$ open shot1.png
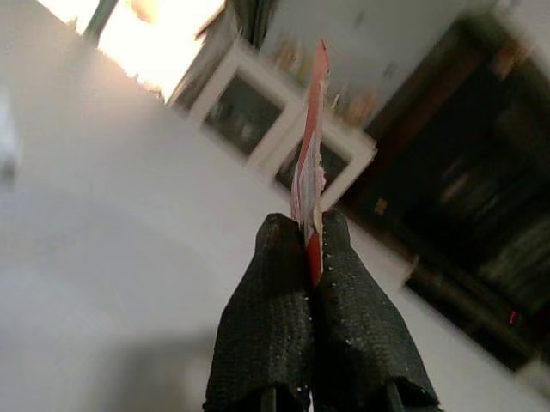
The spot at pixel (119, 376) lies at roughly 14.0 cm from the camera.
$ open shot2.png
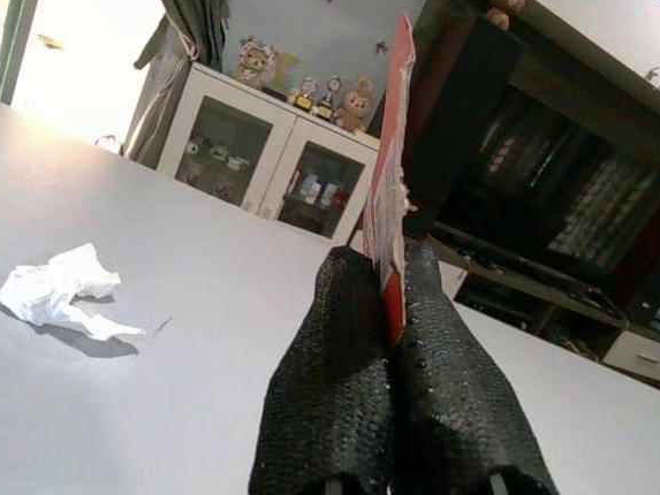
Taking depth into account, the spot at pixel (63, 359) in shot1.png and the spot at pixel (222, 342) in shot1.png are 10.5 cm apart.
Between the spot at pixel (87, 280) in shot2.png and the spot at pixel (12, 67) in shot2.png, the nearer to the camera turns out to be the spot at pixel (87, 280) in shot2.png.
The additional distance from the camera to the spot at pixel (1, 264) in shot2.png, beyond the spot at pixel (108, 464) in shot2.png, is 11.1 cm.
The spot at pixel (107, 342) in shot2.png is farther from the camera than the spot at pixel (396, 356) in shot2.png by 24.7 cm.
